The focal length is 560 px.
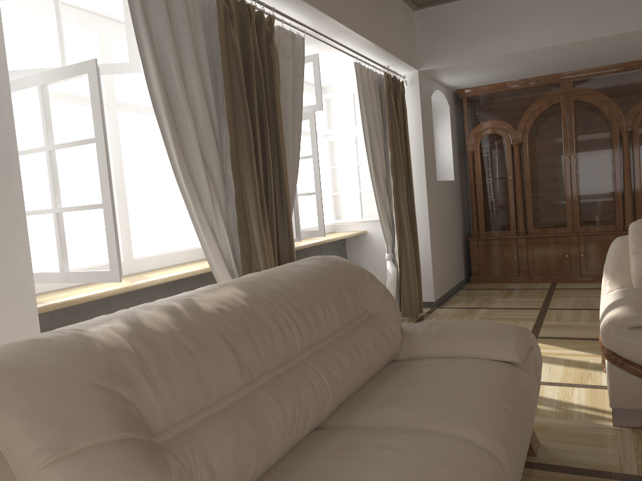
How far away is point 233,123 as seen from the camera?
2728mm

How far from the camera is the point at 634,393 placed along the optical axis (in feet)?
8.25

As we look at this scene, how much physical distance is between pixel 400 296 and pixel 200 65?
2984 millimetres

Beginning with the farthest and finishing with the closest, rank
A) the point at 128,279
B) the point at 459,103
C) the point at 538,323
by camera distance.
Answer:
the point at 459,103
the point at 538,323
the point at 128,279

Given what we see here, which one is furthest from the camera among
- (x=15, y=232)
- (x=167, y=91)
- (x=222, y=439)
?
(x=167, y=91)

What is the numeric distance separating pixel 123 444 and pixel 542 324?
407 centimetres

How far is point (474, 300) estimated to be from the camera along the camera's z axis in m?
5.67

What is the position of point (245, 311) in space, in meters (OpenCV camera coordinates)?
(-0.22, 0.21, 1.65)

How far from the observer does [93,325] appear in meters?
1.33

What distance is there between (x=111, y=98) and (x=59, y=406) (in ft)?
8.32

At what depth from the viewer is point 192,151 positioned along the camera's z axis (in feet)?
8.30

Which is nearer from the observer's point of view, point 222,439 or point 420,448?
point 222,439

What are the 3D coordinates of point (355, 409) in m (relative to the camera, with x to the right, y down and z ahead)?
(0.11, 0.55, 1.81)

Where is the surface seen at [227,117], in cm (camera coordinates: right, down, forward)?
(-45, -59, 268)

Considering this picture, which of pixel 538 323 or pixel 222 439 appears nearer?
pixel 222 439

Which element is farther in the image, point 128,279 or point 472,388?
point 128,279

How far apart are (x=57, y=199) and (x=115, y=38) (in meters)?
1.32

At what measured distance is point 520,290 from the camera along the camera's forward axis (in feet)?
19.7

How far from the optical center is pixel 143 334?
1.34m

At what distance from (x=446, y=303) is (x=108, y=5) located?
159 inches

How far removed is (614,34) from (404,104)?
1.80 meters

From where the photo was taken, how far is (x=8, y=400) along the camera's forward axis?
1.04 meters

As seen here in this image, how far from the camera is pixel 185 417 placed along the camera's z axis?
1.29 m
